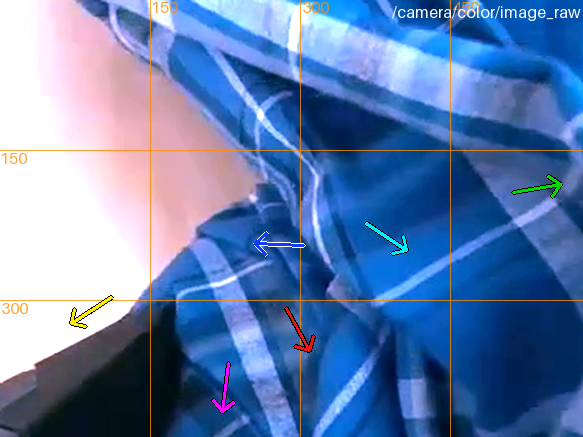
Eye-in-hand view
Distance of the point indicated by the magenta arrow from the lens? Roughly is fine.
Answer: 0.09 m
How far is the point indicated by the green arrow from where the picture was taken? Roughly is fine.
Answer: 0.07 m
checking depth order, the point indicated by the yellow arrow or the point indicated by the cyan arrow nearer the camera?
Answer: the point indicated by the cyan arrow
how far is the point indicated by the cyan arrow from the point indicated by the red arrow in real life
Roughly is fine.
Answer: 0.03 m
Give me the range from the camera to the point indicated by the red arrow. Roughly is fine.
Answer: 0.09 m
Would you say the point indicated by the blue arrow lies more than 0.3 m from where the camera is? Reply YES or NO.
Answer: NO
